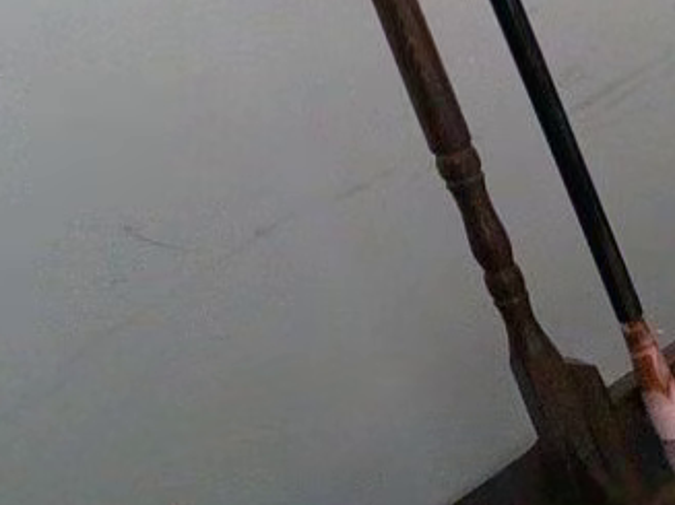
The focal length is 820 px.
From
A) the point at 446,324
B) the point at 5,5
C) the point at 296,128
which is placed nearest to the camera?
the point at 5,5

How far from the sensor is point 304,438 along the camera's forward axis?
1.385 feet

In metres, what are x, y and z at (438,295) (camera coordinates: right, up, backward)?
(0.052, -0.022, -0.419)

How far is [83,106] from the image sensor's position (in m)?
0.35

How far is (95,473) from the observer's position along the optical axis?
40.2 centimetres

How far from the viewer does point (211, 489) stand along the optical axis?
0.42 meters

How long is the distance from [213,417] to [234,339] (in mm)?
40

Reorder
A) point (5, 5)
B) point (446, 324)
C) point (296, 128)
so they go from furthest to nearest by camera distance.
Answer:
point (446, 324) > point (296, 128) > point (5, 5)

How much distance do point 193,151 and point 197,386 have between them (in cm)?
11.2

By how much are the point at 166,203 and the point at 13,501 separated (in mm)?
152

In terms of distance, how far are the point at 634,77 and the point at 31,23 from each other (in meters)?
0.29

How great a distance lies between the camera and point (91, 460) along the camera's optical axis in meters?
0.40

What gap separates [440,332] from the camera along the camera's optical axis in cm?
42.5

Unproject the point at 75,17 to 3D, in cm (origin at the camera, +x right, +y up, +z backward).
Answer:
(-10.8, 9.8, -34.3)

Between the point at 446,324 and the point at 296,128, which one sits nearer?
the point at 296,128

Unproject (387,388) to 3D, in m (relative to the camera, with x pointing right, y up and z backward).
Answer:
(0.026, -0.068, -0.424)

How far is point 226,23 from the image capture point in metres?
0.36

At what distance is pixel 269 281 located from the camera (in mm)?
396

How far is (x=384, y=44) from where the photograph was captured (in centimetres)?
37.7

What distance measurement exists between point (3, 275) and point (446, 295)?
205 mm

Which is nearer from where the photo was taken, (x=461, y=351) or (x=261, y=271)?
(x=261, y=271)

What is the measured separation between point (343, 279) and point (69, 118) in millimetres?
145

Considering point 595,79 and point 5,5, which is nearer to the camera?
point 5,5
